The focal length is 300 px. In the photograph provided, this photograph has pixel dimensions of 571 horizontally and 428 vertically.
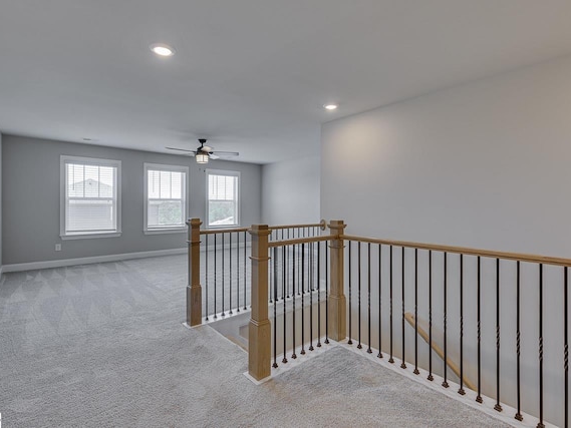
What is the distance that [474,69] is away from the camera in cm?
285

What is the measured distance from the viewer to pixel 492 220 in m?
3.03

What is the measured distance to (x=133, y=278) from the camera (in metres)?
5.04

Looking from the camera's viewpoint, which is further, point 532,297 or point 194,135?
point 194,135

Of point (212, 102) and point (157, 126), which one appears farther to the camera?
point (157, 126)

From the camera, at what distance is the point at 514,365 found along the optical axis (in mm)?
2934

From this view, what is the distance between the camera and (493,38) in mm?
2328

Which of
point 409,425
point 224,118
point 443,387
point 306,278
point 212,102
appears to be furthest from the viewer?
point 306,278

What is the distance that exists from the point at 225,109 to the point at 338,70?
1719 millimetres

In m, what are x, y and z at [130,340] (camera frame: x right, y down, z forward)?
(-1.44, 1.17, 2.79)

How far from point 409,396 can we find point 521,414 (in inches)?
23.7

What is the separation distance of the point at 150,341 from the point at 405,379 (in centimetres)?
218

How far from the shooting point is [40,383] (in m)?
2.09

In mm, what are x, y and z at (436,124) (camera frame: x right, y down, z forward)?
(1654, -984, 3410)

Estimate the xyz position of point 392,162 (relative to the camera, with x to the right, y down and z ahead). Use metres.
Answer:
(1.32, -0.63, 3.81)

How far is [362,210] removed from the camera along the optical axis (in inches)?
163

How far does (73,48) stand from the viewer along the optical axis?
7.81 ft

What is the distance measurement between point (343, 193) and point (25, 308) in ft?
14.0

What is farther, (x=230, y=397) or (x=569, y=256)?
(x=569, y=256)

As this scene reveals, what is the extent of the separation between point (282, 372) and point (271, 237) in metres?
5.02

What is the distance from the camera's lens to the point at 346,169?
433 cm

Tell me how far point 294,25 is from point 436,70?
1.52 m

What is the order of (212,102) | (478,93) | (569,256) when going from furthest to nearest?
(212,102) → (478,93) → (569,256)
